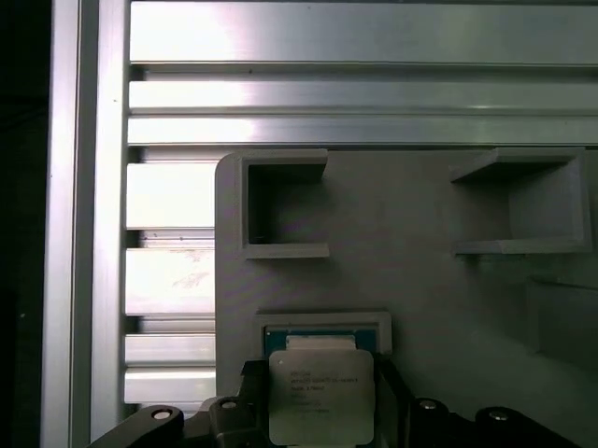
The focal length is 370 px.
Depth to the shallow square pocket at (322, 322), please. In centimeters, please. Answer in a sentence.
The camera sees the shallow square pocket at (322, 322) at a depth of 15.6 cm.

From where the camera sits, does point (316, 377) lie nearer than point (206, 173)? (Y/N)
Y.

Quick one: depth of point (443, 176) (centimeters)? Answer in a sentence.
The distance from the camera to point (443, 176) is 17.1 cm.

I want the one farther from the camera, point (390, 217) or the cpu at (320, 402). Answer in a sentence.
Looking at point (390, 217) and the cpu at (320, 402), the one further back is point (390, 217).

